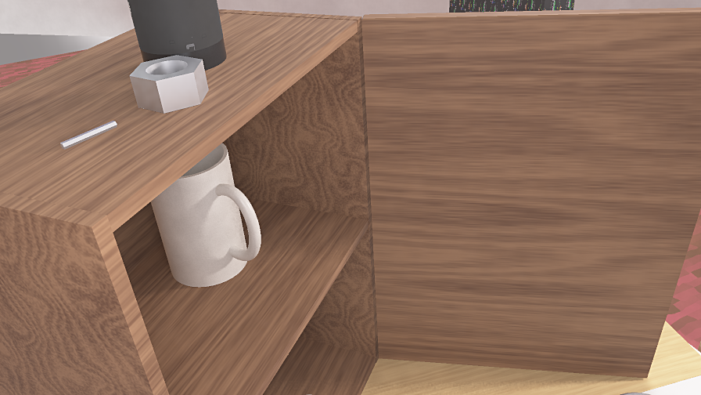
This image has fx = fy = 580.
Depth-wise, how much farther is point [185, 284] than the nut @ [170, 86]? A rough figure will do. Don't use digits. eighteen centimetres
Which sits further from the lens, point [476, 316] or the mug @ [206, 223]? point [476, 316]
Please determine how far apart the mug @ [206, 223] and point [476, 316] are. A rough figure will do. Don't use digits. thirty-two centimetres
From where this photo was taken, how far away is point [329, 392]? A rough figure will do. Don't use digits. sixty-six centimetres
the camera and point [29, 297] more than 40 centimetres apart? nope
Distance from point [642, 335] to the nut @ [170, 86]? A rough figure will do. Don't use digits. fifty-five centimetres
how much further back is point [672, 323] compared to point [134, 275]
A rough figure will do. Don't use digits. one hundred twenty-three centimetres
